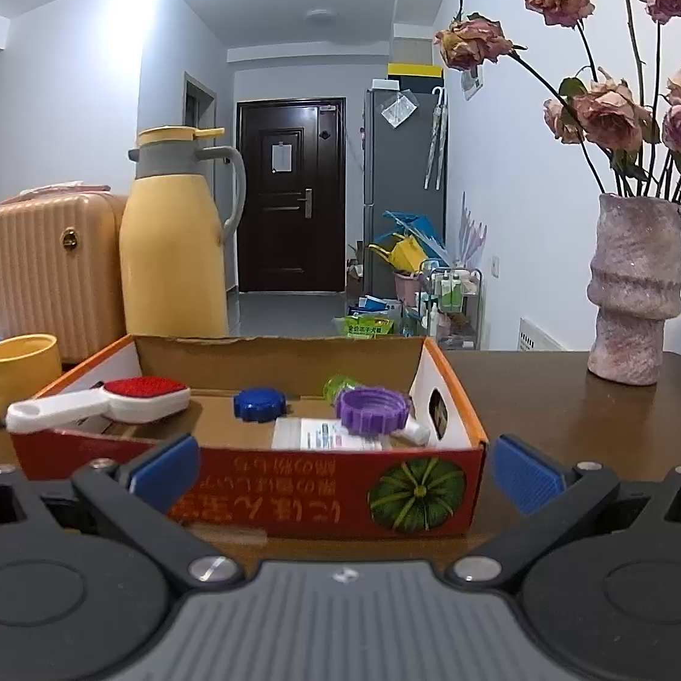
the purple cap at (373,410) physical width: 5.3 cm.
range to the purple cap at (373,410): 31.4 cm.
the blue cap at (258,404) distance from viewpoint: 42.4 cm.
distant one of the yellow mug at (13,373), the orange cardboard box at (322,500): The yellow mug.
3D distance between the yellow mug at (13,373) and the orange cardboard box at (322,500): 34.3 cm.
